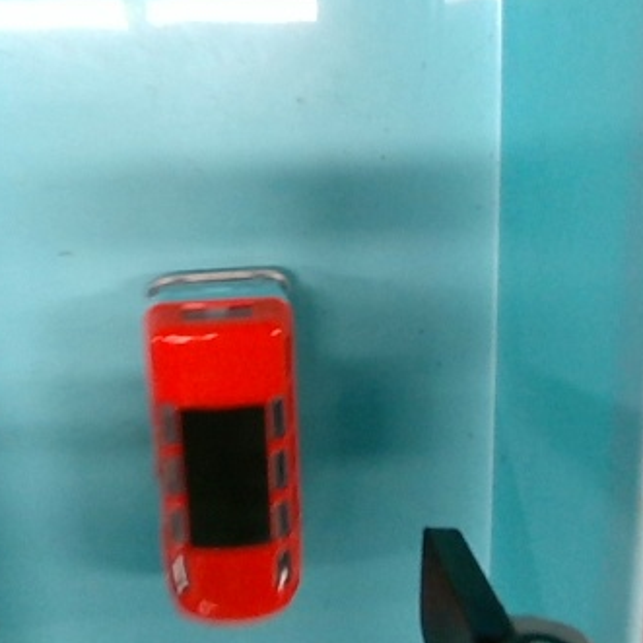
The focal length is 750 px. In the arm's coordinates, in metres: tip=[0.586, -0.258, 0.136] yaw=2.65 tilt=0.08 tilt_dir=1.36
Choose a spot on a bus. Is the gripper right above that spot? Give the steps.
Bus: at (224, 455)
Going straight down, the gripper lands at: (215, 418)
Offset right in the image ≈ 0.002 m
Offset up in the image ≈ -0.012 m
Image right, in the arm's axes = (cos(yaw), sin(yaw)) = (cos(2.65), sin(2.65)) = (-0.882, 0.472)
Image up, in the arm's axes = (-sin(yaw), cos(yaw)) = (-0.472, -0.882)
Move = offset right × image right + offset up × image up = 0.002 × (-0.882, 0.472) + (-0.012) × (-0.472, -0.882) = (0.004, 0.012) m
New position = tip + move = (0.586, -0.258) + (0.004, 0.012) = (0.590, -0.246) m
Length of the move = √(0.004² + 0.012²) = 0.013 m
Lined up (within 0.02 m)? 0.013 < 0.02, so yes
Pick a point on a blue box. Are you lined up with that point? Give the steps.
Blue box: at (574, 292)
Going straight down, the gripper lands at: (215, 418)
Offset right in the image ≈ 0.112 m
Offset up in the image ≈ 0.039 m
Image right, in the arm's axes = (cos(yaw), sin(yaw)) = (cos(2.65), sin(2.65)) = (-0.882, 0.472)
Image up, in the arm's axes = (-sin(yaw), cos(yaw)) = (-0.472, -0.882)
Move = offset right × image right + offset up × image up = 0.112 × (-0.882, 0.472) + 0.039 × (-0.472, -0.882) = (-0.117, 0.018) m
New position = tip + move = (0.586, -0.258) + (-0.117, 0.018) = (0.469, -0.240) m
Length of the move = √((-0.117)² + 0.018²) = 0.118 m
Lined up (within 0.02 m)? 0.118 ≥ 0.02, so no
